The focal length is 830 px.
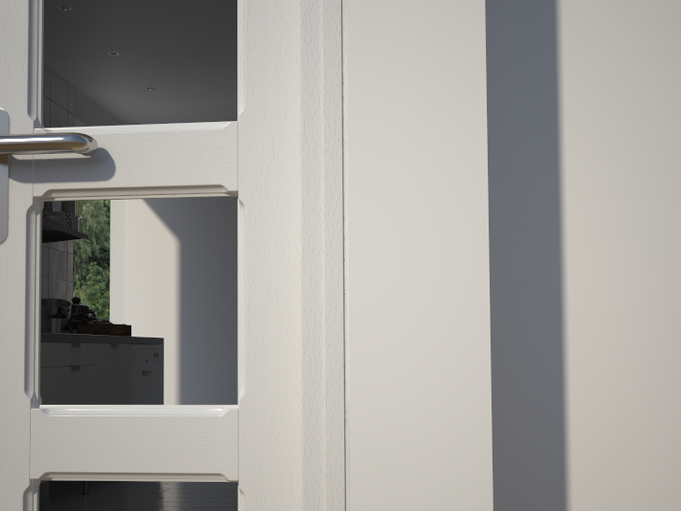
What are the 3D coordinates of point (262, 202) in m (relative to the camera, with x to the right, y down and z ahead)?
(-0.12, -0.08, 1.28)

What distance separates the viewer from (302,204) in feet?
3.99

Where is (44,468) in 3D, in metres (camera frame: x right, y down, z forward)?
(-0.46, 0.33, 1.27)

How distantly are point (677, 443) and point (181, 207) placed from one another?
570cm

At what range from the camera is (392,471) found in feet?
3.80

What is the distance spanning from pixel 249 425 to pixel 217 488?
11.2ft

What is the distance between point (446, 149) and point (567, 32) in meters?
0.38

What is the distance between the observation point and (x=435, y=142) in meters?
1.20

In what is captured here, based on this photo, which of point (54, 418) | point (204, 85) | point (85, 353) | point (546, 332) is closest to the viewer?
point (54, 418)

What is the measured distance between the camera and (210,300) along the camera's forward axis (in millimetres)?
6567

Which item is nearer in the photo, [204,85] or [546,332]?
[546,332]

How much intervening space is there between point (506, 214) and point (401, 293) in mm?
305

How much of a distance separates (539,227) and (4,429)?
916 mm

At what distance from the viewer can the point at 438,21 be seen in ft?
4.01

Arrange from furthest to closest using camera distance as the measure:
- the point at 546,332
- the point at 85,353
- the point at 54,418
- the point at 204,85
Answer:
the point at 204,85 → the point at 85,353 → the point at 546,332 → the point at 54,418

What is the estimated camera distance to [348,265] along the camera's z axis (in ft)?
3.92

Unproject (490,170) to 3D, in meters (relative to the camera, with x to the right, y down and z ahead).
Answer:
(0.25, -0.14, 1.40)

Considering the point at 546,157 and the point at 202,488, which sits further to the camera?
the point at 202,488

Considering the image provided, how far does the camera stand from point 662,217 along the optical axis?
1.36m

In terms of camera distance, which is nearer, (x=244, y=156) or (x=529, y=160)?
(x=244, y=156)

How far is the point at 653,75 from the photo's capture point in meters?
1.39

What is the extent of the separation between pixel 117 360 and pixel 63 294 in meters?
1.06

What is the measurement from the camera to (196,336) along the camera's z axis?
21.5ft
